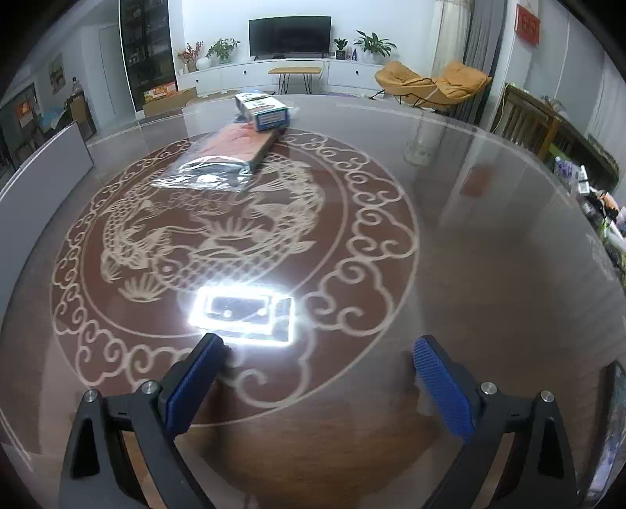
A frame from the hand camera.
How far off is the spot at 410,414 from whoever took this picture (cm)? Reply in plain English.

The spot at 410,414 lies at roughly 9.7 cm from the camera.

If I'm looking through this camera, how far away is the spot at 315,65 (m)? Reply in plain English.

The spot at 315,65 has a depth from the camera of 1.857 m.

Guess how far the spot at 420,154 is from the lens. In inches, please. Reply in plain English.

The z-distance from the camera to the spot at 420,154 is 9.7 in.

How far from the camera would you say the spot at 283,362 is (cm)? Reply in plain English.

The spot at 283,362 lies at roughly 11.2 cm from the camera.

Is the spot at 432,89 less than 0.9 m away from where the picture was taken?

no

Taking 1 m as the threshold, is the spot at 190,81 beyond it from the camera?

yes

